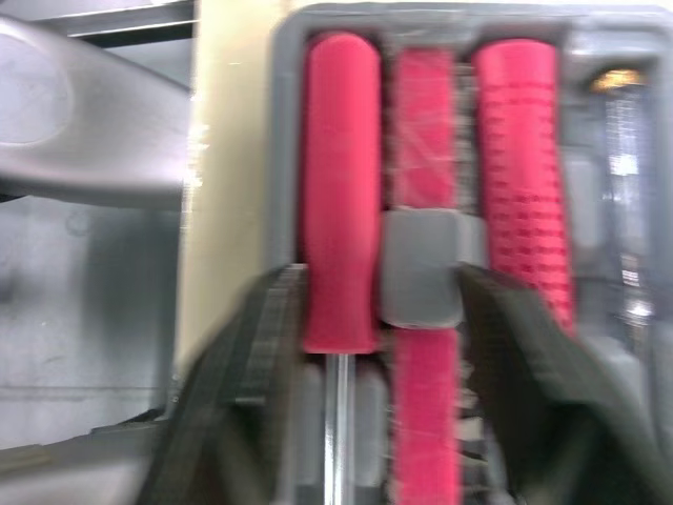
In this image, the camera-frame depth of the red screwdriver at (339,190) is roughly 10.5 cm.
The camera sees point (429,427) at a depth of 10.4 cm.
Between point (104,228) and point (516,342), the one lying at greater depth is point (104,228).
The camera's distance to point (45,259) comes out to 83.5 cm.
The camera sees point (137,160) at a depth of 24.8 cm.
